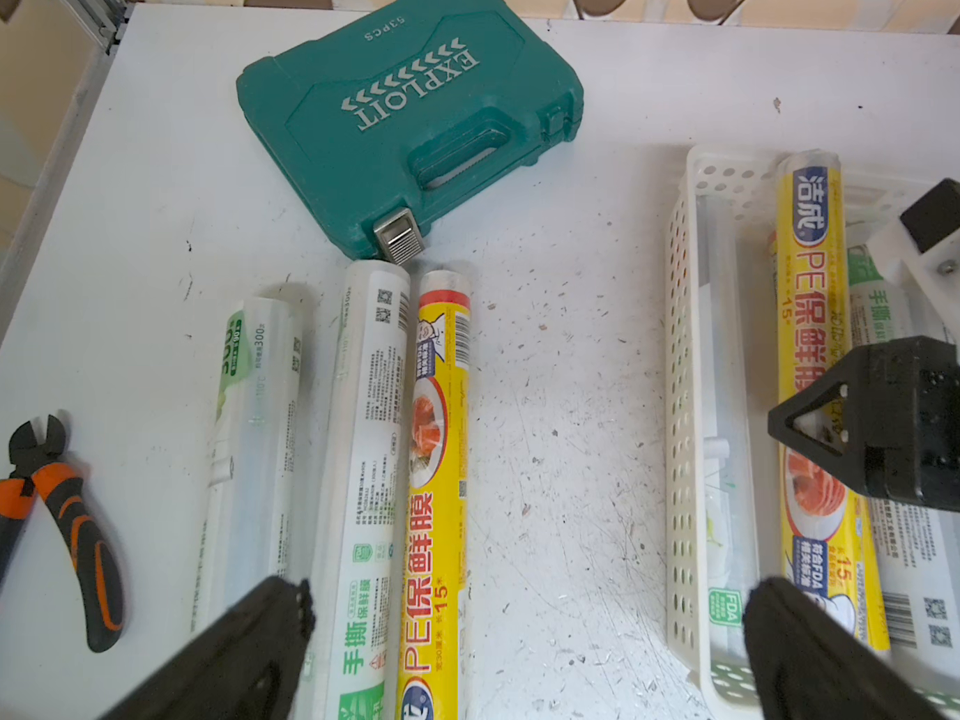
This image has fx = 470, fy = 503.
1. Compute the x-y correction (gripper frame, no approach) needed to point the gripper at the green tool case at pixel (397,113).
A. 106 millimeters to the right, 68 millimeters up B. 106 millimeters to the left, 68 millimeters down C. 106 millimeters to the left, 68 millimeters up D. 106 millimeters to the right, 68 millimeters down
C.
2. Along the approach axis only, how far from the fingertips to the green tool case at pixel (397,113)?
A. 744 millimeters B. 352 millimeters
B.
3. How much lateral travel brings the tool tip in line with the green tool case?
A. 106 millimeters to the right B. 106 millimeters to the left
B.
